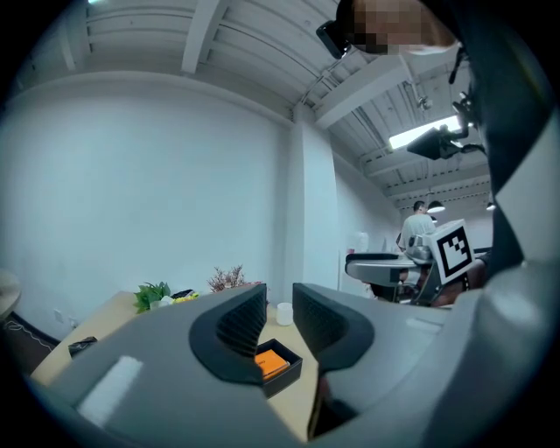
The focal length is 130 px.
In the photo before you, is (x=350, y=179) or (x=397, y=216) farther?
(x=397, y=216)

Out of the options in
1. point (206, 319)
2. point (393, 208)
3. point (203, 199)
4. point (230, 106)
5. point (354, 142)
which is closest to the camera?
point (206, 319)

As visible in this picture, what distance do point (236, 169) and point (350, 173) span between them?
2.173 m

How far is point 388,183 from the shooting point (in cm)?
326.1

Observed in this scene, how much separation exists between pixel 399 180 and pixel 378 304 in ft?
15.603

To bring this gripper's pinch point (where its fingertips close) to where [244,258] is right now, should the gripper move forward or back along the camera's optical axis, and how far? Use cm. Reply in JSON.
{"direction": "forward", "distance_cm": 90.9}

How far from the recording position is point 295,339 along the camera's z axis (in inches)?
17.73

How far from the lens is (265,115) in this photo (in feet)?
4.315

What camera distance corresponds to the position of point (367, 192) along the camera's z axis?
2601mm

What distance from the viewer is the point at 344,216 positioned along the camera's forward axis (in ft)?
6.400

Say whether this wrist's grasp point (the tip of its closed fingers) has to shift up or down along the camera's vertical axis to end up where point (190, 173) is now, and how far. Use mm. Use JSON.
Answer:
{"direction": "up", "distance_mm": 421}

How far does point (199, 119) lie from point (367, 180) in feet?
10.675

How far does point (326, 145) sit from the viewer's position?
1.509m

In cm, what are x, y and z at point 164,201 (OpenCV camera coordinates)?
(-80.2, -14.3, 75.0)

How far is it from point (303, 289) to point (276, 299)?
1.212 m

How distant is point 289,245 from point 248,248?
1.238 feet

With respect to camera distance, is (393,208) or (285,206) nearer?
(285,206)

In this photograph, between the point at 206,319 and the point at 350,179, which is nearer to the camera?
the point at 206,319

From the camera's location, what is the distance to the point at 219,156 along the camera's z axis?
3.256 feet

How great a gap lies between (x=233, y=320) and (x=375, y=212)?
11.631 feet

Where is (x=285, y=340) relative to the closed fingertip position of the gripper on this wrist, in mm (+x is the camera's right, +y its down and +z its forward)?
(18, 442, 329)

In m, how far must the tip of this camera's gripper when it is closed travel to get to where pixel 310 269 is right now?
1.027

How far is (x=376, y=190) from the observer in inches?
118.64

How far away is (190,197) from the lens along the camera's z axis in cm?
85.1

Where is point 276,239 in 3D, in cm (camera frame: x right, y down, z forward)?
(-2.3, 15.9, 120.0)

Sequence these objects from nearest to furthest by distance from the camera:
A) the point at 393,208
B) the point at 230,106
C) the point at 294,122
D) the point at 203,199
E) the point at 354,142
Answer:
the point at 203,199, the point at 230,106, the point at 294,122, the point at 354,142, the point at 393,208

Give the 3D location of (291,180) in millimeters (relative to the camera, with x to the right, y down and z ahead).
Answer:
(126, -426, 1317)
